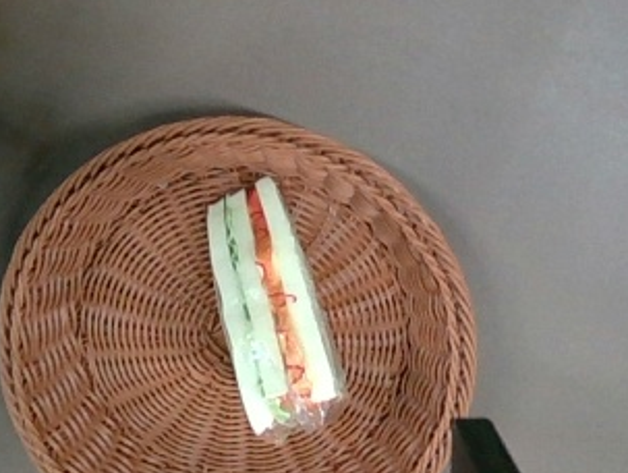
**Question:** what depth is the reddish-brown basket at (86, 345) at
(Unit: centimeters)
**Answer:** About 54.0 centimeters

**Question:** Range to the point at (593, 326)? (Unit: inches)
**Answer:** About 21.2 inches

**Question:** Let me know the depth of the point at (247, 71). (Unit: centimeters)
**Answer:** About 50.4 centimeters

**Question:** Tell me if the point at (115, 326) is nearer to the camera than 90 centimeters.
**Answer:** Yes

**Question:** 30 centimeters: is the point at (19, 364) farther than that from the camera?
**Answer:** Yes

